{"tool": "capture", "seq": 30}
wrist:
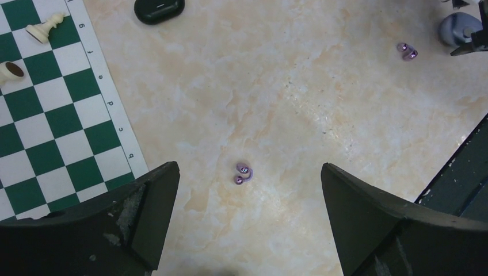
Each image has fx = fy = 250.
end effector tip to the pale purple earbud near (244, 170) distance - 0.191 m
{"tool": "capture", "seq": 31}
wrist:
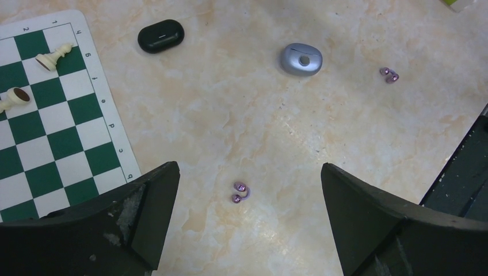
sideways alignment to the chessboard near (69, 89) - left by 0.248 m
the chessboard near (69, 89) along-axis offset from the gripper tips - 0.190 m
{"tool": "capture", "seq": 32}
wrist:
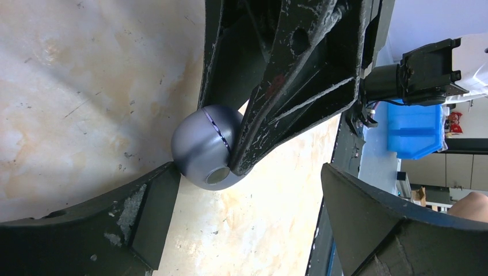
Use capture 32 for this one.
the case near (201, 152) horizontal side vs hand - left
